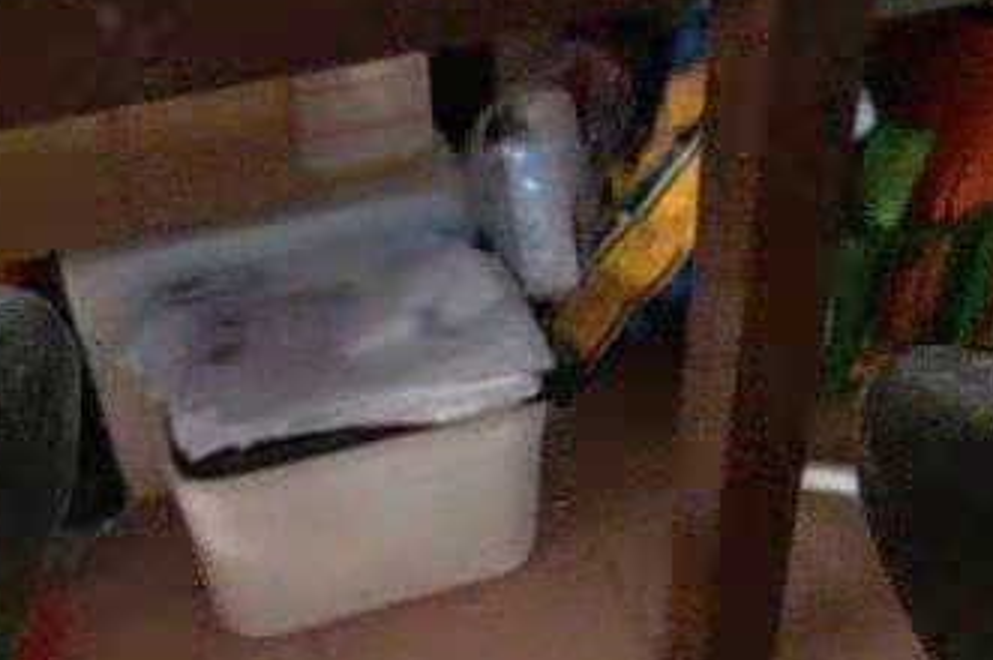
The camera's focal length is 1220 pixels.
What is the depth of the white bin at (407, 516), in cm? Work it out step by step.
Actual size ≈ 28.8 cm
Opposite edges: (201, 558), (539, 490)
Apparent size = sqrt((539 - 201)^2 + (558 - 490)^2) = 345 px
Distance from the camera = focal length * actual size / apparent size = 1220 * 28.8 / 345 = 101.8 cm
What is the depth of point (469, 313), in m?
0.99
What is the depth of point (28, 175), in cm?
104.2
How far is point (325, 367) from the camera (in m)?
0.96
